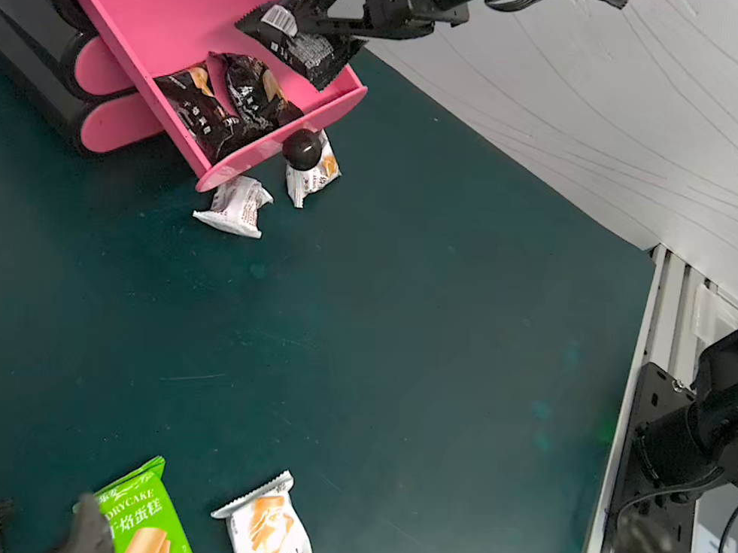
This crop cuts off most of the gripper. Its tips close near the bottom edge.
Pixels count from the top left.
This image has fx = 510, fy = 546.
If the gripper moves 570 mm in the direction it points, is it still short of the black packet at pixel column 317, row 56, or not?
a) No
b) Yes
Answer: a
I need to center on the black packet at pixel column 317, row 56. Shift left or right?
a) right
b) left
Answer: b
